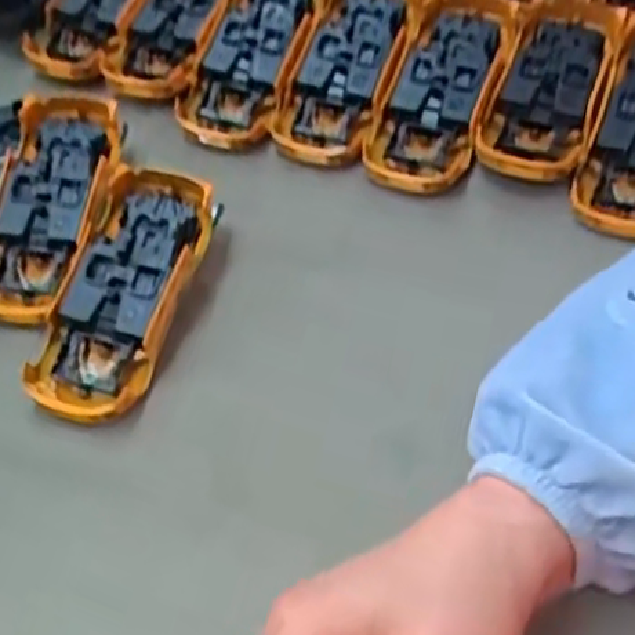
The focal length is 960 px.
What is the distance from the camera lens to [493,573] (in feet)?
0.97

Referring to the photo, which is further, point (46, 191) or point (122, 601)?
point (46, 191)

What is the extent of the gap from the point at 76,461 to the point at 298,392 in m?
0.10

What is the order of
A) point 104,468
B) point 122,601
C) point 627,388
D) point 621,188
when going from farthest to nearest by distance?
point 621,188
point 104,468
point 122,601
point 627,388

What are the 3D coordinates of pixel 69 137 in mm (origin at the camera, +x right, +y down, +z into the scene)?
(-131, -95, 501)

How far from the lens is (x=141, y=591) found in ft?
1.19

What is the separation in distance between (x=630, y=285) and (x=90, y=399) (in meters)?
0.23

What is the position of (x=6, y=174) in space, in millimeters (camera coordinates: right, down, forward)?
(-162, -74, 490)

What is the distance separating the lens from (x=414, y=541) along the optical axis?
1.027 ft

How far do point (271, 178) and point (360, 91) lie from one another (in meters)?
0.07

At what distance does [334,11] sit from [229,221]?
6.17 inches

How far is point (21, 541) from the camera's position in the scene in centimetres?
37.9

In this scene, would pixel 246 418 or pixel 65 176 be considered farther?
pixel 65 176

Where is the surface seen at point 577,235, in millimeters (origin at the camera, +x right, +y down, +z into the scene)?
(128, -40, 487)

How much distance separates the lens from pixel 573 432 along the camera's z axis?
0.31 meters

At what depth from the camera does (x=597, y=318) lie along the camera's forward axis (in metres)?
0.35

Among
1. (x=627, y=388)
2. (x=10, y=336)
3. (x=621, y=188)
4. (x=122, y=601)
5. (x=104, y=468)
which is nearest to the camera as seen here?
(x=627, y=388)

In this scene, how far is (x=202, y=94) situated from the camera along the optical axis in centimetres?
54.8

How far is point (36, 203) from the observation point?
47.3 centimetres

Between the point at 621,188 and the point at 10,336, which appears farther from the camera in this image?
the point at 621,188

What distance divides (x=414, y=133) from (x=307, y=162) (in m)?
0.06

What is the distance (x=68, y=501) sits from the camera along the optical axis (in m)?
0.39

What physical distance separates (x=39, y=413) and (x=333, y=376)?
5.30 inches
